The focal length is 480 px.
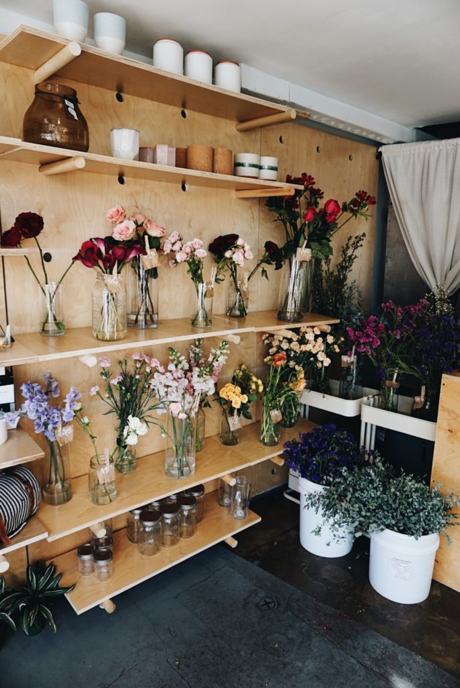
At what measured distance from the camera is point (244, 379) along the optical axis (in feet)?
8.13

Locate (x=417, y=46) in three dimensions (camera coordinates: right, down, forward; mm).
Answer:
(765, -1214, 1951)

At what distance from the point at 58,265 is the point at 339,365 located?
1.84m

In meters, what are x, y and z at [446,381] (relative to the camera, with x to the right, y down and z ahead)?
(0.99, 0.17, 2.20)

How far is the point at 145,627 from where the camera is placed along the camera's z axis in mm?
1973

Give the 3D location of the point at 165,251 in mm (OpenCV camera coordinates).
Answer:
(-271, -391, 2025)

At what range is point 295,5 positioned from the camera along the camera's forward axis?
1650 mm

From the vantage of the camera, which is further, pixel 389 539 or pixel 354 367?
pixel 354 367

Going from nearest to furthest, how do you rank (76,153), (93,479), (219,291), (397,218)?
(76,153) < (93,479) < (219,291) < (397,218)

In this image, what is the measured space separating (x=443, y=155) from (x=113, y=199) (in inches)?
82.3

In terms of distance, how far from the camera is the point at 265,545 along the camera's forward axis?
8.32 ft

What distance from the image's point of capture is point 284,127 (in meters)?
2.65

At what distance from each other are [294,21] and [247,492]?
211cm

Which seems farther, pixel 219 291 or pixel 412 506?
pixel 219 291

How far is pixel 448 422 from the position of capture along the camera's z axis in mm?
2205

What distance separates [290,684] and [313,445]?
106 cm

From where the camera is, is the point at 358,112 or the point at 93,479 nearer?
the point at 93,479

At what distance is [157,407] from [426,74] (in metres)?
2.00

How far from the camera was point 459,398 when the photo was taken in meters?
2.15

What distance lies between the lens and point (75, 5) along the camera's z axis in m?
1.50

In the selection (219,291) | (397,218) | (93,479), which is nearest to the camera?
(93,479)

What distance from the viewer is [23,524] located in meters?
1.71

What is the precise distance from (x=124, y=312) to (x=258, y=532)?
1506mm
